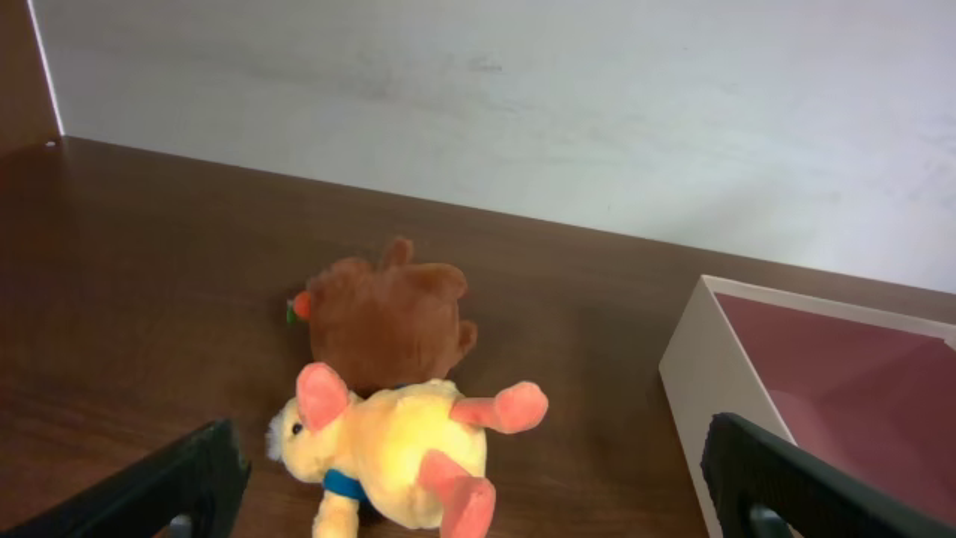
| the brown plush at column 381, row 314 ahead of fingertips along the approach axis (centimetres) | 17.9 |
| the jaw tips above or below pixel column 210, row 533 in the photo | above |
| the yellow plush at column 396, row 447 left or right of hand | left |
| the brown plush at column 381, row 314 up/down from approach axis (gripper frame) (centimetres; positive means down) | 8.0 |
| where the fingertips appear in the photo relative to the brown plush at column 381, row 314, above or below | below |
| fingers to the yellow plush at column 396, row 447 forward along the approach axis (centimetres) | 9.0 |
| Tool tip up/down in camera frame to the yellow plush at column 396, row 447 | down |
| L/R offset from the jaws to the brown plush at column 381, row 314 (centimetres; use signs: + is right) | -5.8 |
